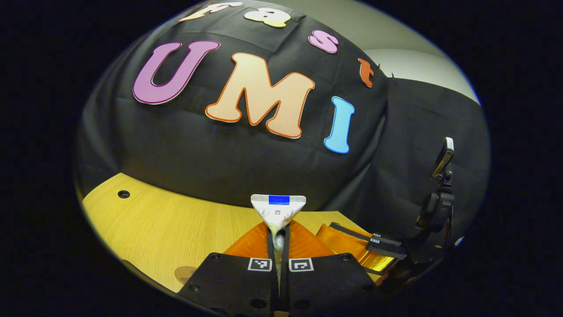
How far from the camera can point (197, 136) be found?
38.6 cm

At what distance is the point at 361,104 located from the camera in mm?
603

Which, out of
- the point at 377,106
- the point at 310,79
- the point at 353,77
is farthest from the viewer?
the point at 377,106

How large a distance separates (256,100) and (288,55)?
0.883 feet

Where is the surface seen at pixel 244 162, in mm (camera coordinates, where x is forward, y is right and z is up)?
(474, -127, -3)

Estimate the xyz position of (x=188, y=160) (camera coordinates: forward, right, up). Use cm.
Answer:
(39.4, -30.9, 0.6)

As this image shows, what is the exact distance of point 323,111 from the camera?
1.756 ft

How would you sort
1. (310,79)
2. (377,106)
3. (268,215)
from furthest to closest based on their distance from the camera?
(377,106)
(310,79)
(268,215)

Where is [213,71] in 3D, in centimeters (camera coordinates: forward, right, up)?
(33.3, -22.5, 33.7)

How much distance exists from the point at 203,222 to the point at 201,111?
384mm

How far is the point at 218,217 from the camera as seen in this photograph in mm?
388

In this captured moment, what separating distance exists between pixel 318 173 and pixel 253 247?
544mm

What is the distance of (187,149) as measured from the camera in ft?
1.26

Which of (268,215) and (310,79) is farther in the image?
(310,79)

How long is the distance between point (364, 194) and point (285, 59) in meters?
0.90

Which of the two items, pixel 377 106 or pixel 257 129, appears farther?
pixel 377 106

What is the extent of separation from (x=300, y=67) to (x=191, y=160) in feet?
1.87

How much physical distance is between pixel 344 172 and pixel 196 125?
2.234ft

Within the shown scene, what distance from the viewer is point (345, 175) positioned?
0.67m

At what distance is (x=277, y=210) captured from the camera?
125mm

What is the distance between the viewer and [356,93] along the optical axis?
57.4cm

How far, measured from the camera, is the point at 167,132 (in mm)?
337

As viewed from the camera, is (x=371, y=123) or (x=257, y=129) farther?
(x=371, y=123)
